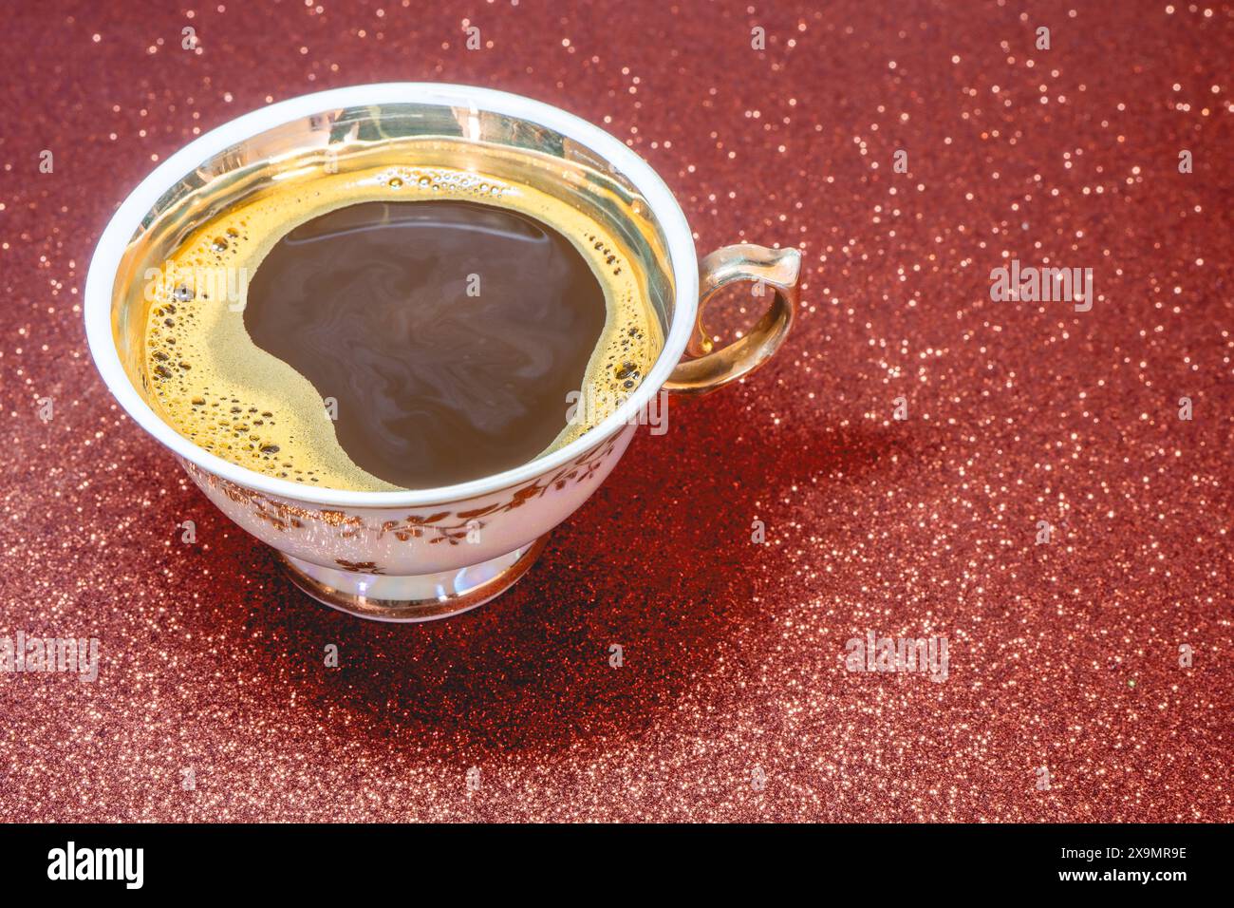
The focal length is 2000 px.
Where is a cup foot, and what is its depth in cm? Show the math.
Position in the image: (414, 587)
Opposite edges: (292, 582), (534, 562)
Size in pixels = sqrt((534 - 292)**2 + (582 - 562)**2) = 243 px
Actual size ~ 3.9 cm
Distance from the camera = focal length * actual size / size in pixels = 2000 * 3.9 / 243 = 32.1 cm
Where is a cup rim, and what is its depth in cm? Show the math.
Position in the image: (383, 97)
Opposite edges: (83, 304), (695, 255)
Size in pixels = sqrt((695 - 83)**2 + (304 - 255)**2) = 614 px
Actual size ~ 9.4 cm
Distance from the camera = focal length * actual size / size in pixels = 2000 * 9.4 / 614 = 30.6 cm
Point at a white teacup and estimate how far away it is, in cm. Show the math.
Position in the image: (490, 508)
Opposite edges: (120, 399), (796, 266)
Size in pixels = sqrt((796 - 120)**2 + (399 - 266)**2) = 689 px
Actual size ~ 10.8 cm
Distance from the camera = focal length * actual size / size in pixels = 2000 * 10.8 / 689 = 31.3 cm
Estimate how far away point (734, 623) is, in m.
0.33
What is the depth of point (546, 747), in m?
0.32
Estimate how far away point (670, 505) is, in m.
0.34
